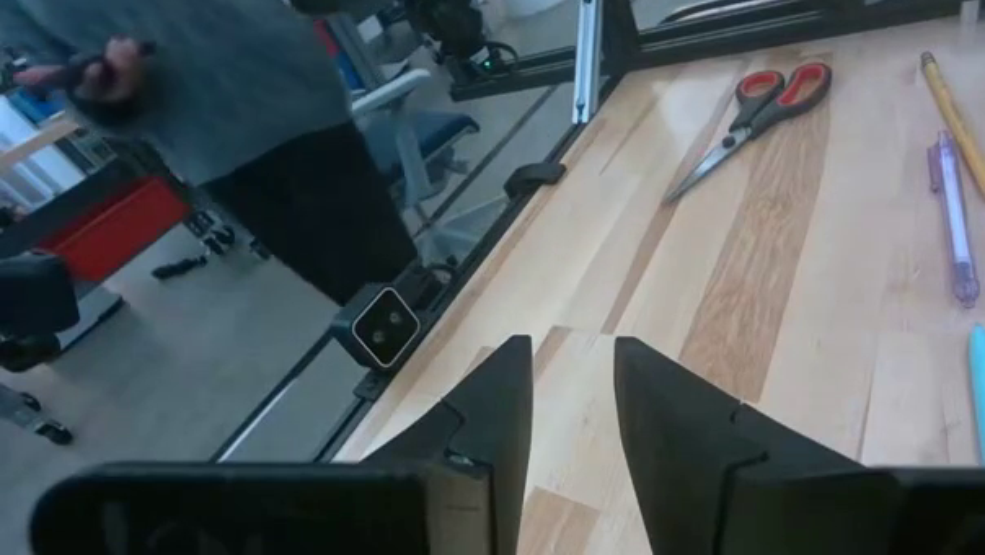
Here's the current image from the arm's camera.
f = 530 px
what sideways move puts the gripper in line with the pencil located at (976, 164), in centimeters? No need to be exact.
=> That's 25 centimeters right.
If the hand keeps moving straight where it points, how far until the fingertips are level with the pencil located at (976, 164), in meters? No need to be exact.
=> Something like 0.21 meters.
